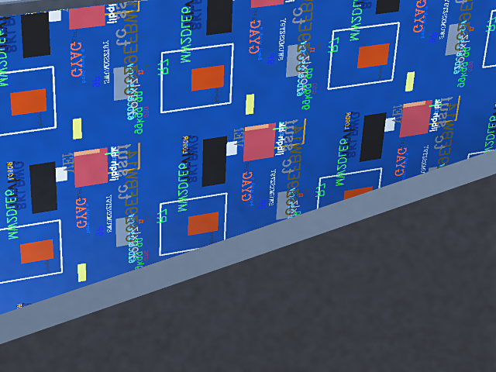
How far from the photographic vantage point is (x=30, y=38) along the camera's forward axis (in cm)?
83.2

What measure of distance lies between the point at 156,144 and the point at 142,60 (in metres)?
0.067

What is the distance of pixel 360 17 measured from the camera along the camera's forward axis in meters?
0.905

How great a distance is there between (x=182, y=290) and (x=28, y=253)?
0.860ft

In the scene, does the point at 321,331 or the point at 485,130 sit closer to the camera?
the point at 321,331

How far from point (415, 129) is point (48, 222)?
27.1 centimetres

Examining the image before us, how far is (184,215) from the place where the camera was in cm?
94.9

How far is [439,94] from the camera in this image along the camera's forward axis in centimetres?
96.4

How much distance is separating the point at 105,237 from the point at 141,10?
0.174 meters

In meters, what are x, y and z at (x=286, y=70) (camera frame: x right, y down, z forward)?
(0.026, -0.078, 0.908)

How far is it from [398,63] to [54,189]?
0.252m

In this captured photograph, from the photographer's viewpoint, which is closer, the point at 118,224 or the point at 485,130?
the point at 118,224

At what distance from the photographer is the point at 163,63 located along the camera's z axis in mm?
873

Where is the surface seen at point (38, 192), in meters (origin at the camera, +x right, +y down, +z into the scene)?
(-0.139, 0.004, 0.897)

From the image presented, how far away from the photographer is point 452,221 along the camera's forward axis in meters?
0.779

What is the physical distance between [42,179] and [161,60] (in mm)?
113

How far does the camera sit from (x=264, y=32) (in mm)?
886

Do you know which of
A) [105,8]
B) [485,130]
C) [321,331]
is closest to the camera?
[321,331]

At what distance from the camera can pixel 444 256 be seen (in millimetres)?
793

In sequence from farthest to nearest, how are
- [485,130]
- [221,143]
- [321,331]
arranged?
[485,130]
[221,143]
[321,331]

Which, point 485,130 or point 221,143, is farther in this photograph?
point 485,130

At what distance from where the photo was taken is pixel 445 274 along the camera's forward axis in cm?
80.2

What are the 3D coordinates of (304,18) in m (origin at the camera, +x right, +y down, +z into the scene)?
(0.038, -0.110, 0.891)
